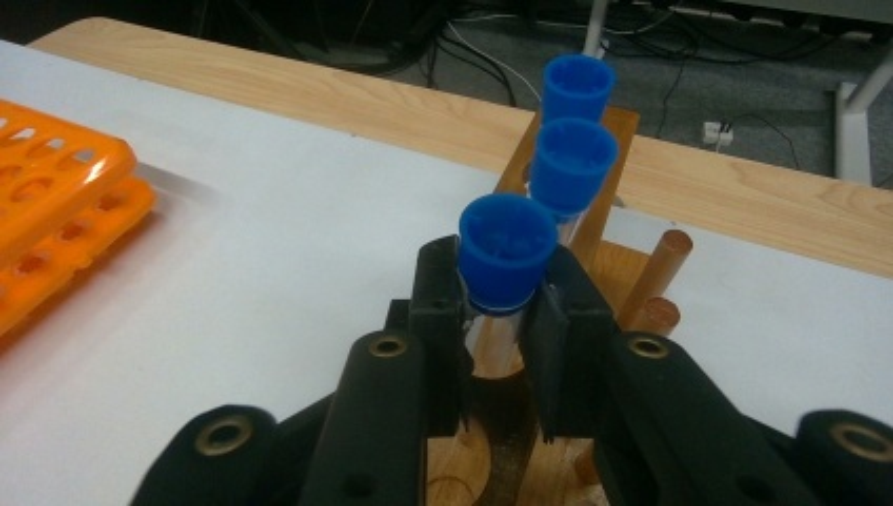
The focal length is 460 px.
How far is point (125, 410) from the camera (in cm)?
18.9
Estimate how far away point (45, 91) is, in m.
0.350
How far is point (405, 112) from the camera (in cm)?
35.2
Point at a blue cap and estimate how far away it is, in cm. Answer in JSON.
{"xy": [576, 154], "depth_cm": 8.1}
